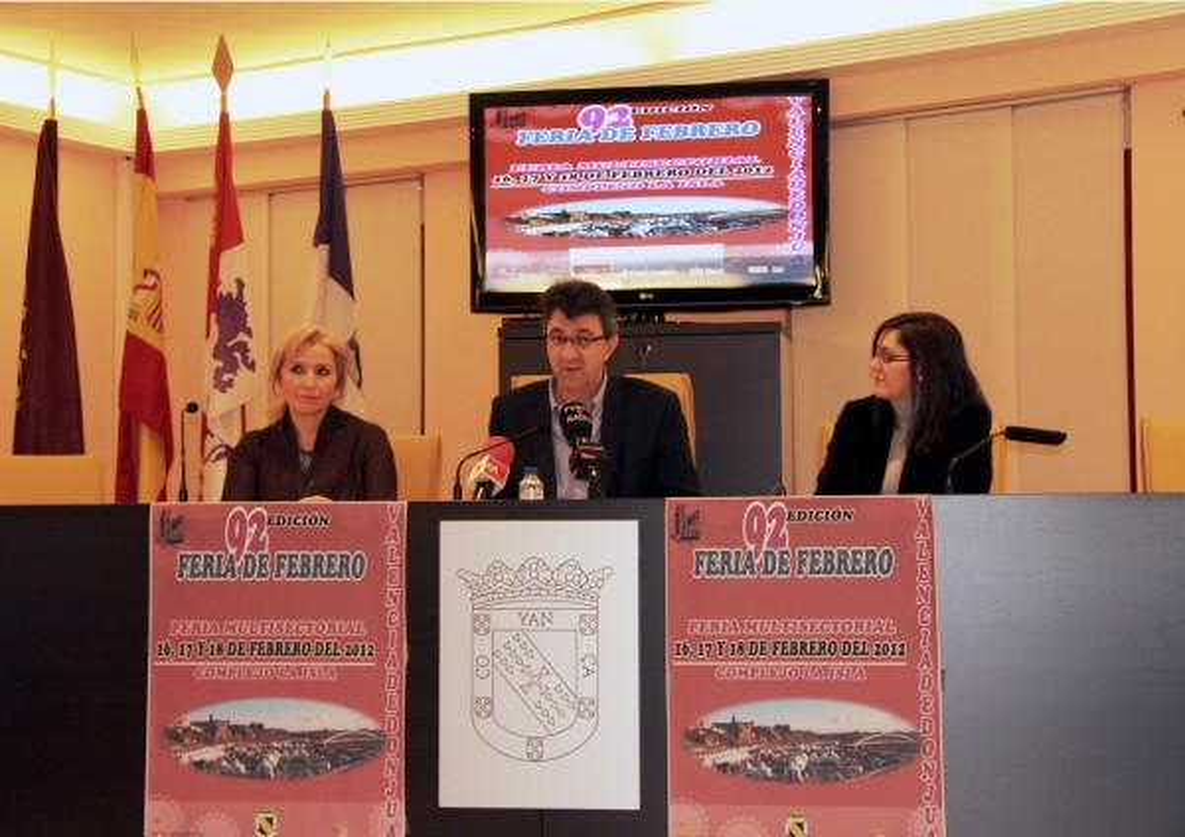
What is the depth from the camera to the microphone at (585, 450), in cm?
296.8
